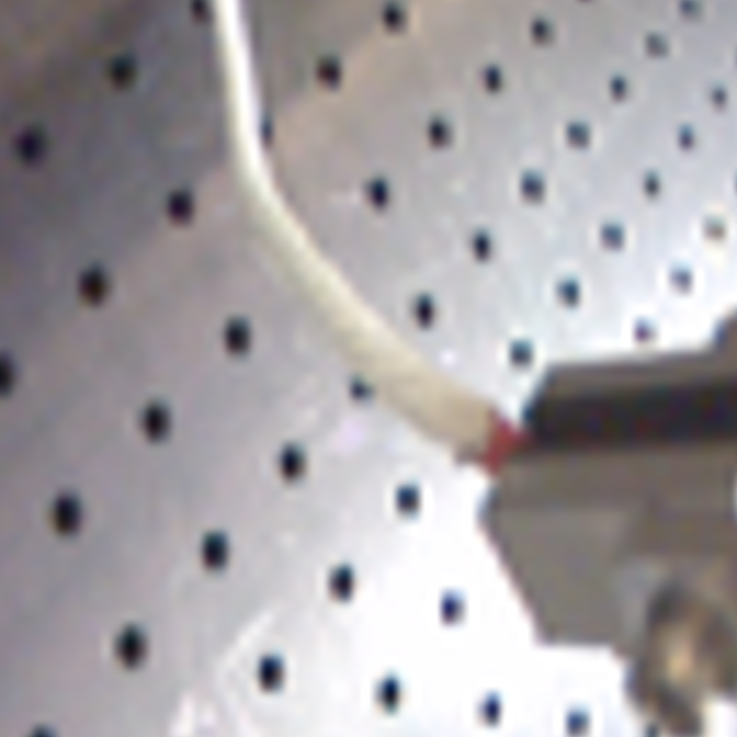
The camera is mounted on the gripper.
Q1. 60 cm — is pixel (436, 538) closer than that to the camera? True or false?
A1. True

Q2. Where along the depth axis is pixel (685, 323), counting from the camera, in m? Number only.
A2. 0.372

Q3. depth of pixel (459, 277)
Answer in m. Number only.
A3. 0.306

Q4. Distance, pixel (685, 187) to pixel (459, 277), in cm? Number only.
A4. 10.9

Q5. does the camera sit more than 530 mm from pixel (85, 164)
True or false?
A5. False

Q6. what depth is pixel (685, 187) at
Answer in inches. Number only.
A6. 14.8

